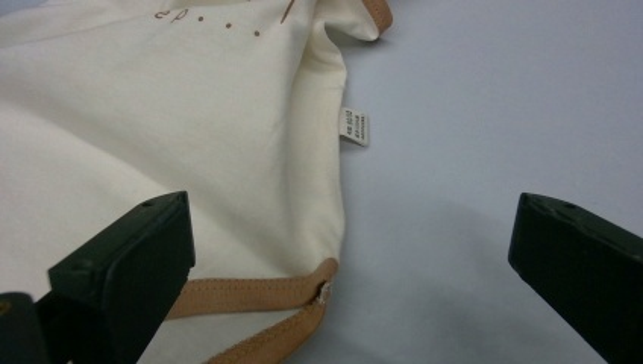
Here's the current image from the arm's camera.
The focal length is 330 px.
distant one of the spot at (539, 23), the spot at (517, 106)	the spot at (539, 23)
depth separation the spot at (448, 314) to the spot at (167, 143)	2.1 centimetres
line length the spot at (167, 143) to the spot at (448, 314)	12.5 centimetres
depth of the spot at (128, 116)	13.9 centimetres
